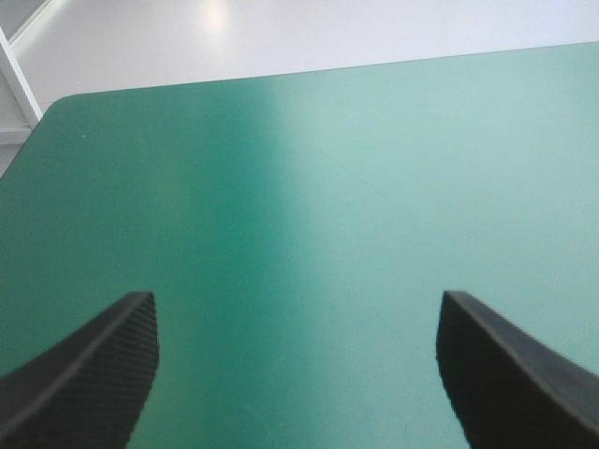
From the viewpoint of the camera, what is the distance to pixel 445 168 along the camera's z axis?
1.618ft

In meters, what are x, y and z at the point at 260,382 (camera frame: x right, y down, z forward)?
(-0.025, 0.130, 0.333)

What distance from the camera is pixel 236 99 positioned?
0.648 m

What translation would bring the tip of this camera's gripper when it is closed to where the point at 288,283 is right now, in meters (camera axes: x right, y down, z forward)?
(-0.007, 0.039, 0.276)

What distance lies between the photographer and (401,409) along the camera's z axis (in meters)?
0.310

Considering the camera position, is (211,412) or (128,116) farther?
(128,116)

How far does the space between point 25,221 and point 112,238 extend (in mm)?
108

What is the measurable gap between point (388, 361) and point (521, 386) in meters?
0.270

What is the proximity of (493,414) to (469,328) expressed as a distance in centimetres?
1.7

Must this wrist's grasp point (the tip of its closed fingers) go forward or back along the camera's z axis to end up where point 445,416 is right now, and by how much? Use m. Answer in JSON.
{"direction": "forward", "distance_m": 0.183}

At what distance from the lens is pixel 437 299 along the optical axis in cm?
37.1

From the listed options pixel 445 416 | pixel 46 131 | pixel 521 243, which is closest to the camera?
pixel 445 416

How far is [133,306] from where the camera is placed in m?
0.105

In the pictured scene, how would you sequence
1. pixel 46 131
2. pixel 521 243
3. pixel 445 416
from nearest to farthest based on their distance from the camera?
pixel 445 416
pixel 521 243
pixel 46 131

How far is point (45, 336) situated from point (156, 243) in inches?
4.68

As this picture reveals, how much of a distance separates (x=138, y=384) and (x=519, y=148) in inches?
19.66

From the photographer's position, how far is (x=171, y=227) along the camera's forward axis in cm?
46.3

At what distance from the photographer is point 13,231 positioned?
1.573 feet

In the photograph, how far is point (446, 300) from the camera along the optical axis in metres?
0.115

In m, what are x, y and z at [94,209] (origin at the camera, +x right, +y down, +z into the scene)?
(-0.214, 0.008, 0.495)

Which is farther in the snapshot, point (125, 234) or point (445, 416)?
point (125, 234)

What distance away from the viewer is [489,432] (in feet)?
0.307

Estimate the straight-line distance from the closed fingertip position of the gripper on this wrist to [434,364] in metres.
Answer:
0.247

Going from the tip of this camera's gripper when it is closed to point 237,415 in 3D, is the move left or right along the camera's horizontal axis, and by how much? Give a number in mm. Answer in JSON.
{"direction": "left", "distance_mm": 41}

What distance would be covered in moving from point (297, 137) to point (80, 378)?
1.622ft

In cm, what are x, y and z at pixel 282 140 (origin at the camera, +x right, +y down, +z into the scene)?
(-1.6, -7.4, 56.2)

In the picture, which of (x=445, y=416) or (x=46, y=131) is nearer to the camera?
(x=445, y=416)
